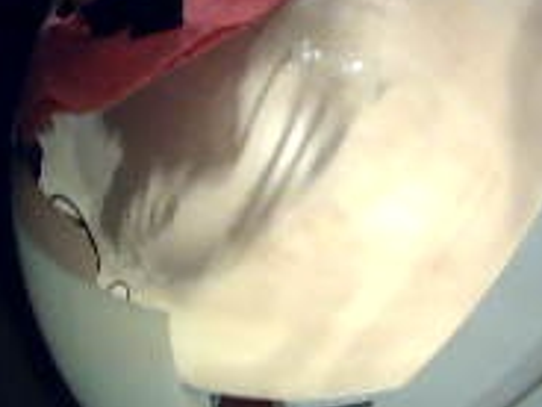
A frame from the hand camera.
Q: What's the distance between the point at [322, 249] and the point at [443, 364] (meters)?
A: Around 0.886 meters
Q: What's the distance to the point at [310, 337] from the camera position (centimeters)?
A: Around 19.3 centimeters
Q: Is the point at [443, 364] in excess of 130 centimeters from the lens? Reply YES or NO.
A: NO
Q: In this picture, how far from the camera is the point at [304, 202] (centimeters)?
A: Around 13.3 centimeters
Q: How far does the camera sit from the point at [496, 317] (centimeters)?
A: Around 40.4 centimeters
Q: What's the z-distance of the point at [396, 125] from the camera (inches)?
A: Around 4.2 inches
